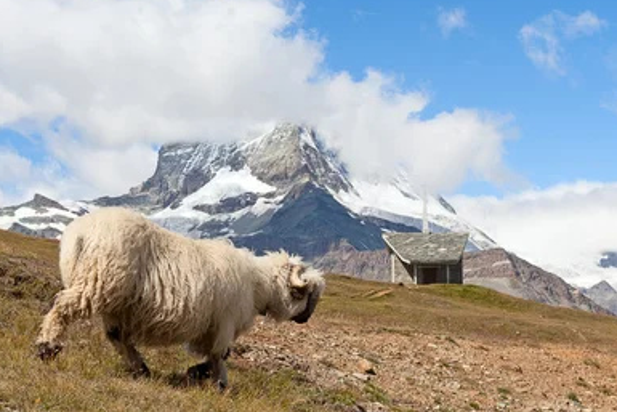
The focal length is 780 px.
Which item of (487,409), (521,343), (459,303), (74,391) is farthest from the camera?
(459,303)

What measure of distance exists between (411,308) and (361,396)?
35775 mm

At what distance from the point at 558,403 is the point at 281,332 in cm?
771

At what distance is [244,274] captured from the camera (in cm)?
1417

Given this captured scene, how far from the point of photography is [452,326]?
44508 millimetres

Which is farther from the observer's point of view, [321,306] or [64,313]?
[321,306]

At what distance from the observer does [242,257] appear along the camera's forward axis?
14562 millimetres

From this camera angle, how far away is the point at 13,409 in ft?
30.3

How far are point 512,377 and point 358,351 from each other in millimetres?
5180

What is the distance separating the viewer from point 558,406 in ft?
67.6

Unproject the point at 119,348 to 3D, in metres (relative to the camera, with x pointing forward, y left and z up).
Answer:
(12.88, 3.16, -2.39)

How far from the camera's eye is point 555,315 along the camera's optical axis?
6880 centimetres

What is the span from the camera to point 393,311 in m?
46.9

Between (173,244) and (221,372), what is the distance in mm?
2382

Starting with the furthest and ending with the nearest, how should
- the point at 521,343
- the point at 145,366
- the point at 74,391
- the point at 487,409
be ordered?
the point at 521,343 → the point at 487,409 → the point at 145,366 → the point at 74,391

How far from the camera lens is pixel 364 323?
119 feet

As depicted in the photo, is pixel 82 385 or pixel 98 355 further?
pixel 98 355

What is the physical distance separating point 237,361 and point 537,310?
60026 millimetres

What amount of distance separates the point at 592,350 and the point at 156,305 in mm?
26665

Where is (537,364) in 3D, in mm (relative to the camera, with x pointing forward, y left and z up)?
(26378, -7712, -5352)

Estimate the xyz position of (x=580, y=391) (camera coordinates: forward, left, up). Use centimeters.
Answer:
(2345, -814, -557)

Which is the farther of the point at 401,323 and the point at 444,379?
the point at 401,323

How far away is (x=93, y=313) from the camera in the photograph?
12.3 m
